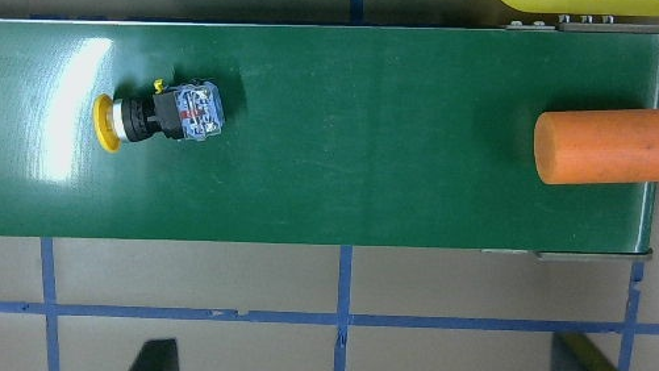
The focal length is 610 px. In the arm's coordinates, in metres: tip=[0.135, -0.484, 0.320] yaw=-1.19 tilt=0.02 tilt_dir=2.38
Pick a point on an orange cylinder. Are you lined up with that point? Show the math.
Orange cylinder: at (626, 145)
Where the gripper would land: (342, 168)
Error right in the image ≈ 0.175 m
Error up in the image ≈ 0.016 m
Image right, in the arm's axes = (cos(yaw), sin(yaw)) = (cos(-1.19), sin(-1.19)) = (0.372, -0.928)
Image up, in the arm's axes = (-sin(yaw), cos(yaw)) = (0.928, 0.372)
Move = error right × image right + error up × image up = 0.175 × (0.372, -0.928) + 0.016 × (0.928, 0.372) = (0.080, -0.156) m
Target = tip + move = (0.135, -0.484) + (0.080, -0.156) = (0.215, -0.640) m
Distance to move = √(0.080² + (-0.156)²) = 0.175 m
Lined up (within 0.02 m)? 0.175 ≥ 0.02, so no
